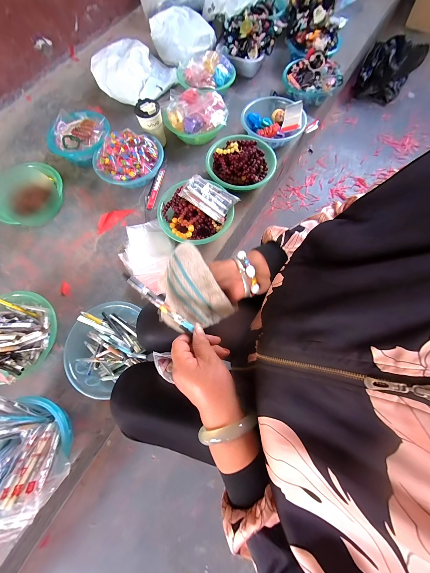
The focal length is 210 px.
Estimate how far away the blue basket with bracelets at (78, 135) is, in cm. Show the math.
Endpoints: (96, 111), (67, 160)
Physical size: about 21.9 cm
Size in the image = sqrt((96 - 67)^2 + (160 - 111)^2) = 57 px
Distance from the camera = focal length * physical size / size in the image = 210 * 21.9 / 57 = 80.7 cm
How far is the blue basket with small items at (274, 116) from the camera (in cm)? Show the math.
Endpoints: (247, 104), (299, 135)
Physical size: about 23.4 cm
Size in the image = sqrt((299 - 247)^2 + (135 - 104)^2) = 61 px
Distance from the camera = focal length * physical size / size in the image = 210 * 23.4 / 61 = 80.6 cm
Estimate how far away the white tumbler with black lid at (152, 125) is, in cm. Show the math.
Endpoints: (155, 100), (163, 147)
Physical size: about 17.7 cm
Size in the image = sqrt((163 - 155)^2 + (147 - 100)^2) = 48 px
Distance from the camera = focal length * physical size / size in the image = 210 * 17.7 / 48 = 77.4 cm
